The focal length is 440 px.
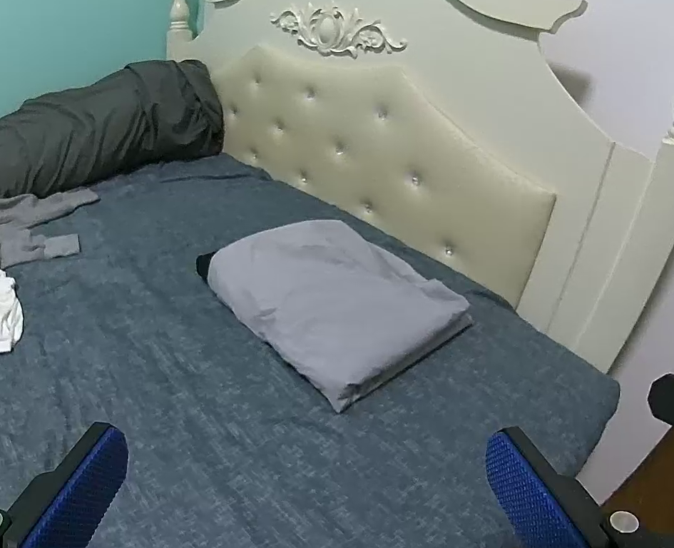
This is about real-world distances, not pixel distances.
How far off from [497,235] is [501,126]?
0.18 m

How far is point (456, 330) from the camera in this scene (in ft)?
2.03

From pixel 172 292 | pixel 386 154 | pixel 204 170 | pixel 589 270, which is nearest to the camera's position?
pixel 589 270

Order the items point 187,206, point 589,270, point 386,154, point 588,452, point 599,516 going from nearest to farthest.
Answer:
point 599,516
point 588,452
point 589,270
point 386,154
point 187,206

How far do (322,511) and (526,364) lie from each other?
358mm

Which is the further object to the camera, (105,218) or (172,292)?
(105,218)

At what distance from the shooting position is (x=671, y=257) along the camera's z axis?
565 mm

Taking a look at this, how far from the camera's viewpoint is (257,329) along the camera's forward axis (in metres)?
0.60

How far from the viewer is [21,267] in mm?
691

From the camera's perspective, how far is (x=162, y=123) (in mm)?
1038

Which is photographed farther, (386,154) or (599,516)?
(386,154)

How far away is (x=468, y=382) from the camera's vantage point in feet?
1.80

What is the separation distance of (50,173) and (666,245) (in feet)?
4.11

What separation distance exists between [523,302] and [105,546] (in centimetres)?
70.7

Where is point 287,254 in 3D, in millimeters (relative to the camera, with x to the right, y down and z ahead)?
(-77, -31, 681)

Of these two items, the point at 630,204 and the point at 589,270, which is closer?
the point at 630,204

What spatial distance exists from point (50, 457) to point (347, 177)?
739mm

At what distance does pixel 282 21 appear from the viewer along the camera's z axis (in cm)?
89.2

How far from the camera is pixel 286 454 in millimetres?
451

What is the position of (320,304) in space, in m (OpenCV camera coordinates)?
(-0.022, 0.041, 0.599)

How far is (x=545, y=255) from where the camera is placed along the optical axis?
0.66 metres

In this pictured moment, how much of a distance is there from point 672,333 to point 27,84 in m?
1.67

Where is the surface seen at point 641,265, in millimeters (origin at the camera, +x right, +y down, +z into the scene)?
(446, -19, 533)
